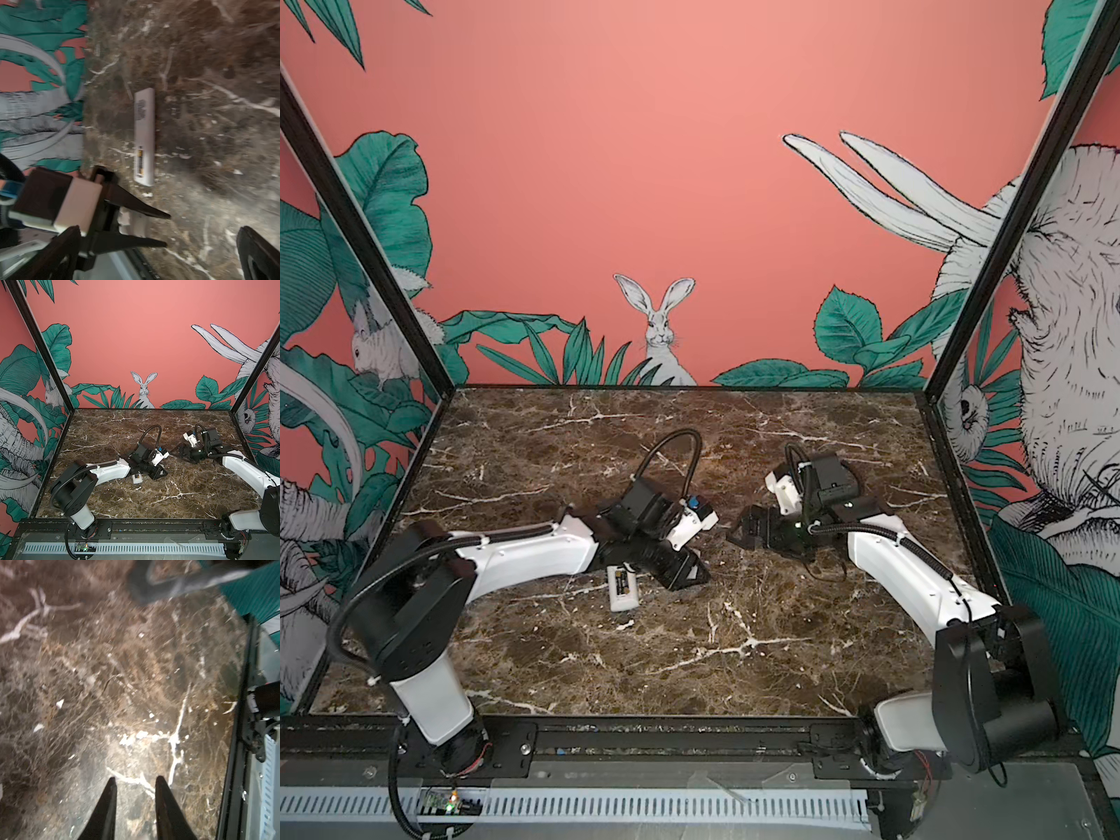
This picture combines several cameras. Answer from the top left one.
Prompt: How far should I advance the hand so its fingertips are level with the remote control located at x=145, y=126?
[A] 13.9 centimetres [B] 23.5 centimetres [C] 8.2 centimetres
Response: [B] 23.5 centimetres

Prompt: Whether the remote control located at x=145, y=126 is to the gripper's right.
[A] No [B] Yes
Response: [A] No

